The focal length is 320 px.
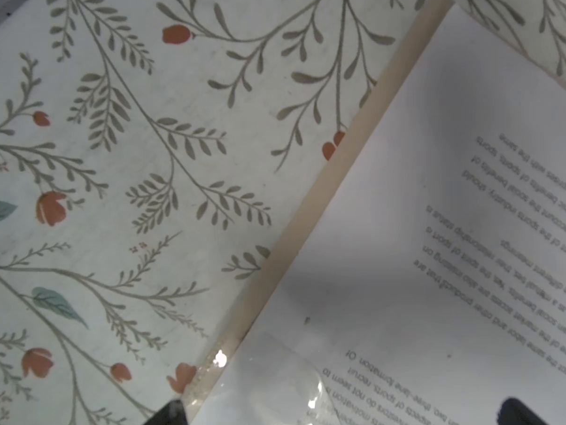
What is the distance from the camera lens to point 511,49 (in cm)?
12.1

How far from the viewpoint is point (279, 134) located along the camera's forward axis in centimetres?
13.3

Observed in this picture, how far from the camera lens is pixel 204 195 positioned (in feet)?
0.45

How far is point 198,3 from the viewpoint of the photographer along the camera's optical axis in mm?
141

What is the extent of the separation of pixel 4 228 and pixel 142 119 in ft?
0.22

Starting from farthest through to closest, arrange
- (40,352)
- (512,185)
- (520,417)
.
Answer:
(40,352)
(512,185)
(520,417)

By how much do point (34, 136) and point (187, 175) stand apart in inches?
2.40

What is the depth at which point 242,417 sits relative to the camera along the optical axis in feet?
0.42

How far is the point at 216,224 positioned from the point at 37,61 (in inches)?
3.61

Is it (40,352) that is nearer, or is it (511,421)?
(511,421)

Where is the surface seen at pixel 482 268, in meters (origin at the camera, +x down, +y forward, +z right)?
(0.022, 0.117, 0.082)

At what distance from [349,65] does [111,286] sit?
0.13 meters

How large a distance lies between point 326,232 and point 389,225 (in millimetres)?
26

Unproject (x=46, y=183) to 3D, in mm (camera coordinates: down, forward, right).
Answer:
(-10, 145, -91)

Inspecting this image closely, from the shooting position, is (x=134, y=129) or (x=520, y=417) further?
(x=134, y=129)

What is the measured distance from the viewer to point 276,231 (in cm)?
13.0

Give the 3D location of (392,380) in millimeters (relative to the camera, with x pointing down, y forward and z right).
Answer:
(64, 119, 45)

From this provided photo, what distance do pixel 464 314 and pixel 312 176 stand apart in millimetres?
82

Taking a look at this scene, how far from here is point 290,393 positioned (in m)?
0.12

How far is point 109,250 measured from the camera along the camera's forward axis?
140 mm

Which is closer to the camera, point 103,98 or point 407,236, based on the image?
point 407,236

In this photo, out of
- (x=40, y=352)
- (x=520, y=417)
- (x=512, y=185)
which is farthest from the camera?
(x=40, y=352)

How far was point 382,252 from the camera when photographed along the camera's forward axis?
123mm
